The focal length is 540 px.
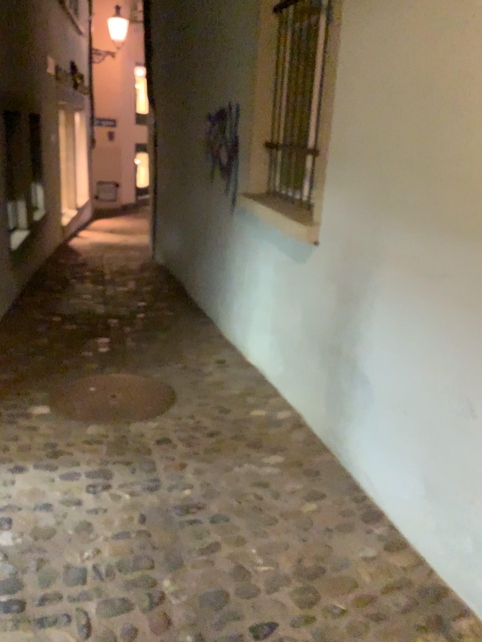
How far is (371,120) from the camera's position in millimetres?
2162

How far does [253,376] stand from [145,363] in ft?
2.42

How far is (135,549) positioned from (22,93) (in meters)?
4.21

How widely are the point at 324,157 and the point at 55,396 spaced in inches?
76.6

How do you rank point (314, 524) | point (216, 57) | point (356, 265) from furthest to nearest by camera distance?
point (216, 57) > point (356, 265) > point (314, 524)

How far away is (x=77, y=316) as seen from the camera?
14.9 ft

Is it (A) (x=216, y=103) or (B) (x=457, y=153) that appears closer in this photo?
(B) (x=457, y=153)

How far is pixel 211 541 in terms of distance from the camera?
1954 millimetres

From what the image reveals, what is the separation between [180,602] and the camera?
169cm

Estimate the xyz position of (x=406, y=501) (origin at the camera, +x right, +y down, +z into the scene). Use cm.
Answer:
(60, 68, 197)

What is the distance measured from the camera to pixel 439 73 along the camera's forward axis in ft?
5.67

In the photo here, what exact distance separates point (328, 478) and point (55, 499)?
44.1 inches

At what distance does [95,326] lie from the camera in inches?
171

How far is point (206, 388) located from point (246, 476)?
98cm

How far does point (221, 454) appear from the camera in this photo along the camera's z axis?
255cm

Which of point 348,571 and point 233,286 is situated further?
point 233,286

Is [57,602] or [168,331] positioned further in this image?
[168,331]

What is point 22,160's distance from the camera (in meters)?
4.73

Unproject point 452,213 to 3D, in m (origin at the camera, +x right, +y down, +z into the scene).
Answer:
(0.65, -0.31, 1.68)

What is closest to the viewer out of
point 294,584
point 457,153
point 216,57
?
point 457,153

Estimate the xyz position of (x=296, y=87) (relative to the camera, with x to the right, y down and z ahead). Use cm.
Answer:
(34, -138, 332)

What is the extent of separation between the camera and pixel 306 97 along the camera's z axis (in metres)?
3.22

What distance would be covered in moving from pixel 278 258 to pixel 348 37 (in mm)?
1348
